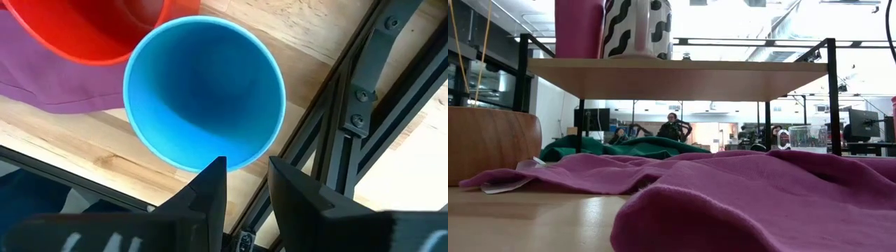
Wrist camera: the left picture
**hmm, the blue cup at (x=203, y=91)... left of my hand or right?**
Aligning the TCP with the blue cup at (x=203, y=91) requires a shift to the left.

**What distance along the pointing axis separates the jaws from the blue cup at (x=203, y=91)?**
The approach-axis offset between the TCP and the blue cup at (x=203, y=91) is 99 millimetres.

